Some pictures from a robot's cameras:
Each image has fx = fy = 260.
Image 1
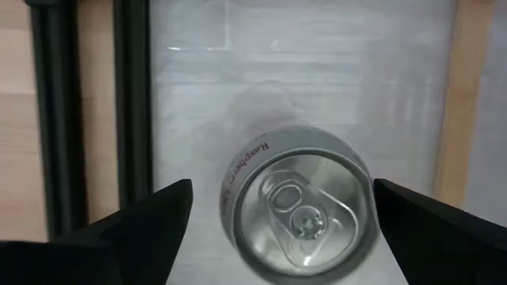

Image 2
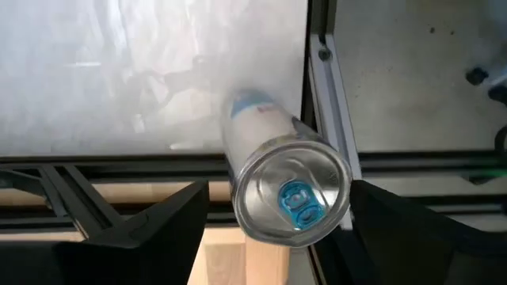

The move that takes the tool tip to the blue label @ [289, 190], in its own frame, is 0.01 metres right, 0.01 metres down and 0.01 metres forward.
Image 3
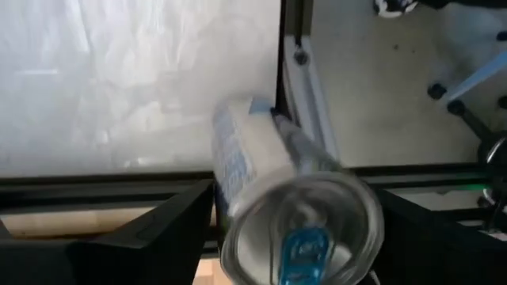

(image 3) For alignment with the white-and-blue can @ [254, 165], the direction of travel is left.
